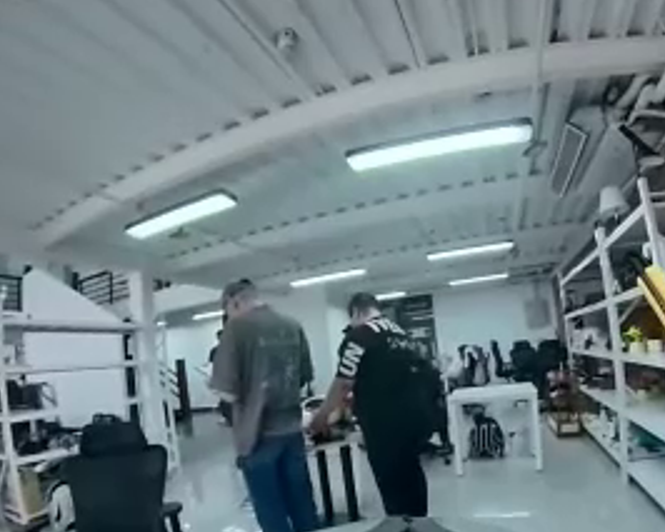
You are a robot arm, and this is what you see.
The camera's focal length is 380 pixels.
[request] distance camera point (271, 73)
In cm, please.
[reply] 230.7cm.
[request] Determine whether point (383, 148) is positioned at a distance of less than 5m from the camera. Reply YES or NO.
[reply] YES.
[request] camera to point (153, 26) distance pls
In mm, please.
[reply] 1816mm.
